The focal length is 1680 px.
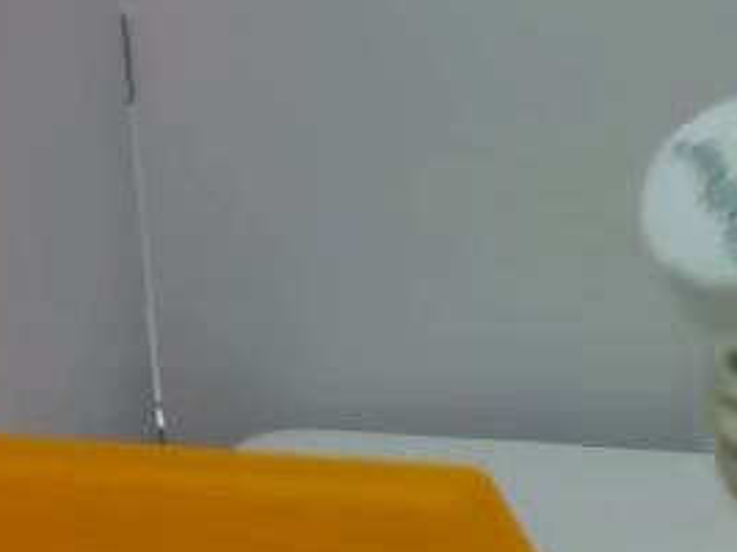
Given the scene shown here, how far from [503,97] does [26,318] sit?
0.242m

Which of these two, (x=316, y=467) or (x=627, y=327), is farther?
(x=627, y=327)

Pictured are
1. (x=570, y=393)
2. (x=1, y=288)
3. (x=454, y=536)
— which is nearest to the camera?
(x=454, y=536)

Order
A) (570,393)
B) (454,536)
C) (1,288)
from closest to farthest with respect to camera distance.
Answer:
(454,536), (1,288), (570,393)

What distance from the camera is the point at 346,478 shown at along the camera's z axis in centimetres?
45.4

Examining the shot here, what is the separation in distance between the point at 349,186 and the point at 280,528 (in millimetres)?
388

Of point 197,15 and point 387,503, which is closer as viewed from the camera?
point 387,503

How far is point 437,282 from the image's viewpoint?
0.833 meters

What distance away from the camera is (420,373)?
848 mm

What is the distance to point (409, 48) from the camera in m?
0.803

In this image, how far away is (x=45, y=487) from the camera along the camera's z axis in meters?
0.484

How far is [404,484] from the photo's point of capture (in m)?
0.448

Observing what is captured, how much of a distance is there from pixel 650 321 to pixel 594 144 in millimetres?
91

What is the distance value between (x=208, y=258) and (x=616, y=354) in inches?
8.39

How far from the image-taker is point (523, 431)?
0.841 metres

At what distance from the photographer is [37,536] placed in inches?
19.22

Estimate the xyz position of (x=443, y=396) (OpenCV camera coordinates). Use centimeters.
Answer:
(3.8, 6.1, 84.8)

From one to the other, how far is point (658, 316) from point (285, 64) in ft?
0.717

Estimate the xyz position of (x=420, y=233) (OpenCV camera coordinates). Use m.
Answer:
(0.026, -0.021, 0.828)

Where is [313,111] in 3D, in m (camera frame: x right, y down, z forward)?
(-0.027, -0.081, 0.826)

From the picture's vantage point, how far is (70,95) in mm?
790

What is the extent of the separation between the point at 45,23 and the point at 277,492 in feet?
1.219

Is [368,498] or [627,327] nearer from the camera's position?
[368,498]
